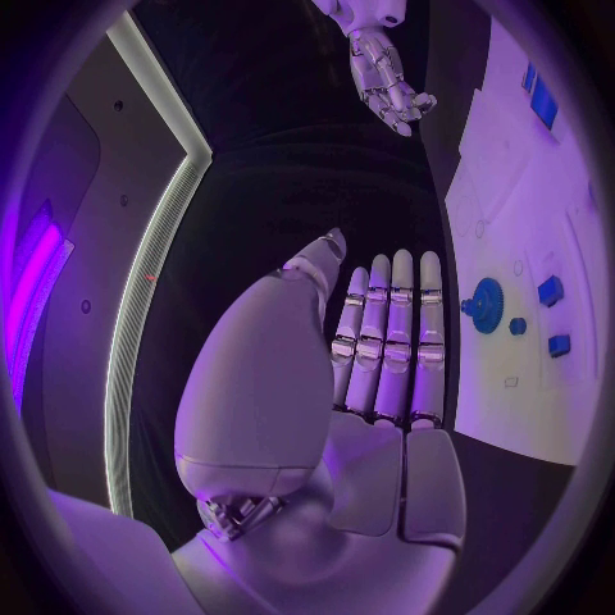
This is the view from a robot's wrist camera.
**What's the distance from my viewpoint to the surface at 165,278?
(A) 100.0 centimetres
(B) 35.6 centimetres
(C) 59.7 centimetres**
(A) 100.0 centimetres

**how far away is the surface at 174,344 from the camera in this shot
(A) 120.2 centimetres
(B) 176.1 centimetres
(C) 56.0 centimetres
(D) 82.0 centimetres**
(D) 82.0 centimetres

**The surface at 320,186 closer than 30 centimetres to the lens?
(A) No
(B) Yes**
(A) No

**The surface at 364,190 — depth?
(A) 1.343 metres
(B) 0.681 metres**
(B) 0.681 metres

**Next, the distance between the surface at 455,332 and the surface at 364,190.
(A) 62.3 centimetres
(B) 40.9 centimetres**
(A) 62.3 centimetres

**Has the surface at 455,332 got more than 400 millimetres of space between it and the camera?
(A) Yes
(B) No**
(B) No

